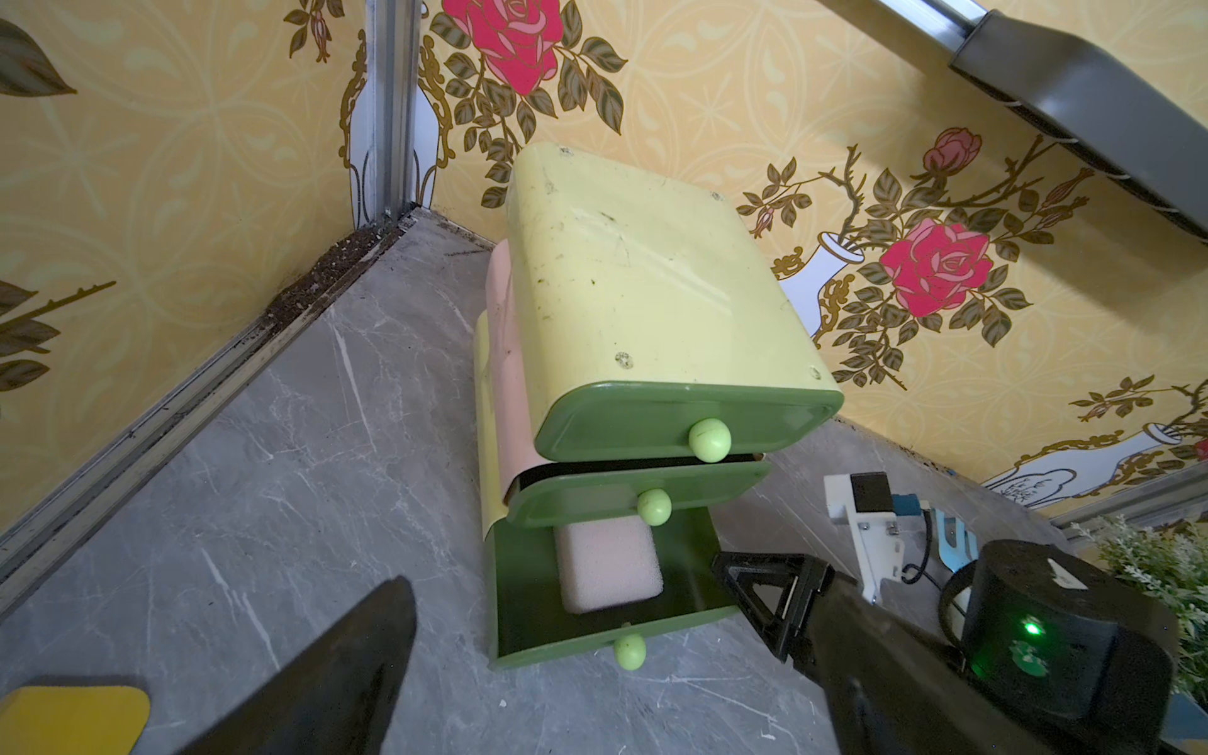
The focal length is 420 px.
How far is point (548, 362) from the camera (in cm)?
20.6
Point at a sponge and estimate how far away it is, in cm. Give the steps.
Pixel: (608, 565)
Edges: (558, 572), (656, 554)
Size in pixels = √((656 − 558)² + (572 − 554)²) = 100 px
Actual size ≈ 7.3 cm
Distance = focal length × actual size / size in pixels = 420 × 7.3 / 100 = 30.7 cm
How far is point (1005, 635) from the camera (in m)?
0.187
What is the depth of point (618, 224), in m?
0.267
